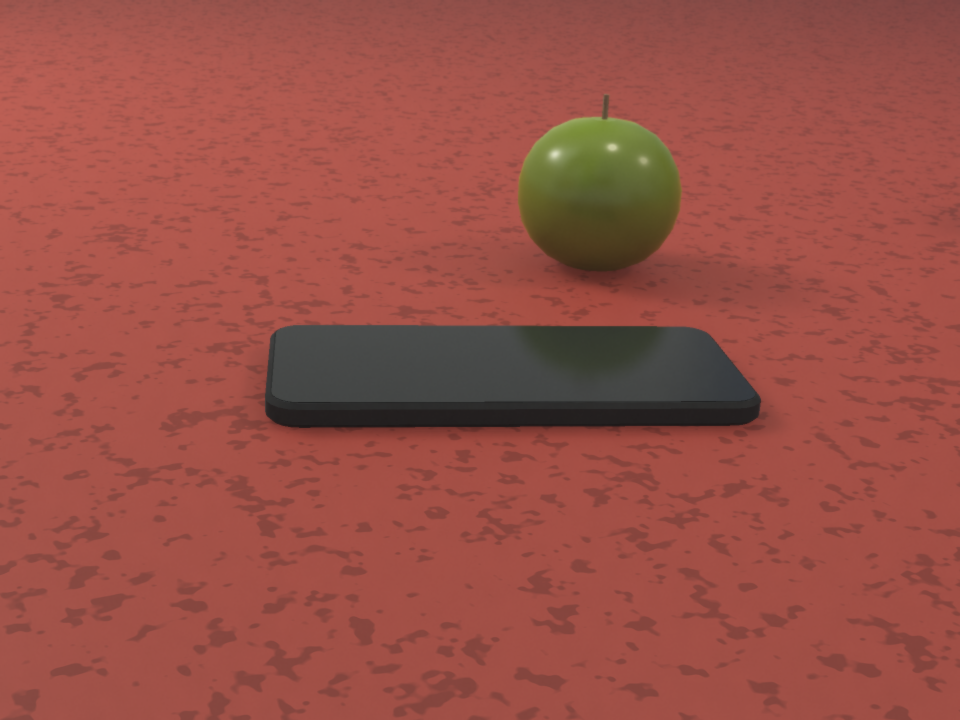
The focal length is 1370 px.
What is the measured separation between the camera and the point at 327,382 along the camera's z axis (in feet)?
1.415

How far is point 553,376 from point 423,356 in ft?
0.147

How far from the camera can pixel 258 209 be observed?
2.177 feet

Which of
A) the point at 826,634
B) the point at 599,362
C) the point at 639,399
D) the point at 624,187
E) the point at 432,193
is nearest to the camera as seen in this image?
the point at 826,634

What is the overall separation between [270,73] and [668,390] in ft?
2.285

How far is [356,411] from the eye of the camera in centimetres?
41.6

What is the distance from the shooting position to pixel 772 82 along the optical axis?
1125 mm

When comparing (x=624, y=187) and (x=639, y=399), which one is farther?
(x=624, y=187)

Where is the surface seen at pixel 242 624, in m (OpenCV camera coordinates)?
(-0.054, 0.060, 0.311)

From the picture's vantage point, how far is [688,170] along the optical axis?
2.592 ft

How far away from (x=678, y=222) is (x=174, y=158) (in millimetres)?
284

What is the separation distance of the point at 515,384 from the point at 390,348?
0.166 feet

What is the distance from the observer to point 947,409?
1.493 ft

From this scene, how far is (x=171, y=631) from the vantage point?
1.008 ft

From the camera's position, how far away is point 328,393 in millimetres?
423

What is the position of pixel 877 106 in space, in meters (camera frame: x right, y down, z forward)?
(0.300, -0.191, 1.034)

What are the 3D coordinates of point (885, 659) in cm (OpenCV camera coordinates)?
(9.1, 6.7, 30.9)

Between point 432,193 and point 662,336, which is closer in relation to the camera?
point 662,336

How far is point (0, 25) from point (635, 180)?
2.913 ft

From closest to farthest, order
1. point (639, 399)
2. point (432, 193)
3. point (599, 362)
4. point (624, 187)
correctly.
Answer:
point (639, 399) → point (599, 362) → point (624, 187) → point (432, 193)

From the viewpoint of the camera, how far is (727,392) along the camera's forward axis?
1.437ft

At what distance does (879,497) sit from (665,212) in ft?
0.673

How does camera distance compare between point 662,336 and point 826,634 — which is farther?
point 662,336
